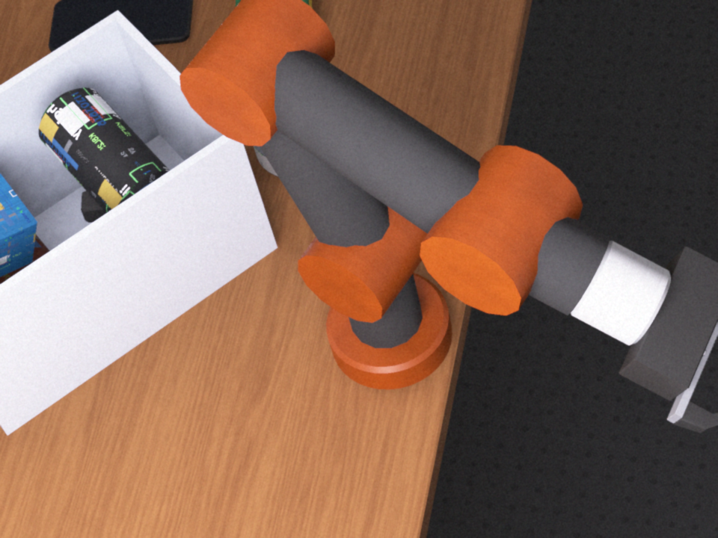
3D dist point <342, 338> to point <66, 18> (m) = 0.54
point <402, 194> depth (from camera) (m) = 1.32
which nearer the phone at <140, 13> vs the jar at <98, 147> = jar
